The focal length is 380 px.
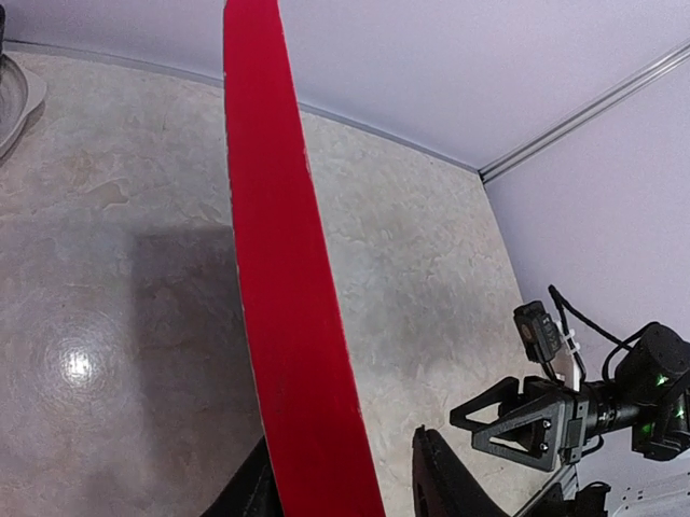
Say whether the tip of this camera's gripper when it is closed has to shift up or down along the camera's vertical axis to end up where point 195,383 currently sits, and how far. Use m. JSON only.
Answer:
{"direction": "down", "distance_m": 0.062}

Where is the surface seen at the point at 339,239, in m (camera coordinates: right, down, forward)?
(-0.009, -0.026, 0.496)

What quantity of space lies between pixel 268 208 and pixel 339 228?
419 millimetres

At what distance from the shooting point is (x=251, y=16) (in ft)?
0.379

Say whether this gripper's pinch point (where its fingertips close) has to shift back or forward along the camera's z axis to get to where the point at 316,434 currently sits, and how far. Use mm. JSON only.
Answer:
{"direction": "back", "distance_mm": 25}

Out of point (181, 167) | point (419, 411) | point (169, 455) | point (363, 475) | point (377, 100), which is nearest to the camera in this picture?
point (363, 475)

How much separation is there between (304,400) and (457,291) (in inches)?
22.93

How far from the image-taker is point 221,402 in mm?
322

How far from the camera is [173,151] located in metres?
0.390

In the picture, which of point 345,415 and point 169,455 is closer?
point 345,415

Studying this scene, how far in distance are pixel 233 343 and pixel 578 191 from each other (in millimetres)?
781

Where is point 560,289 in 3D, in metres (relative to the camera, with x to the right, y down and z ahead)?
(0.484, 0.068, 0.768)

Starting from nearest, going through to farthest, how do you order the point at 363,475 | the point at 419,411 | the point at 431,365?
the point at 363,475 < the point at 419,411 < the point at 431,365

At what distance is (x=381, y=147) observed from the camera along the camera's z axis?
0.648 metres

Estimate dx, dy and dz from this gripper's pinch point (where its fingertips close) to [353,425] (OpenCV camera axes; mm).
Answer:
(0, -18, -24)

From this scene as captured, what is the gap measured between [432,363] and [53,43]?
2.225 ft

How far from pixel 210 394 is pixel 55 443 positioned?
0.493 ft

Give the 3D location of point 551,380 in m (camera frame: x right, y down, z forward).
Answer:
(0.191, 0.113, 0.306)

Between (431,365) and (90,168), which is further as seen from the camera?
(431,365)

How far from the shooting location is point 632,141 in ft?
2.091

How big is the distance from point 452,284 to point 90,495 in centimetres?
57.5

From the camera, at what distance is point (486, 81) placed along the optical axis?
60.1 centimetres

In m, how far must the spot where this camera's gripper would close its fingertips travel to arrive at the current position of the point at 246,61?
0.117

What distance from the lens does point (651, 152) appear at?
0.603 metres

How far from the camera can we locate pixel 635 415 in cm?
27.6

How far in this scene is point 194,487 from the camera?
272 millimetres

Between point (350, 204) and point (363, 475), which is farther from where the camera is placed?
point (350, 204)
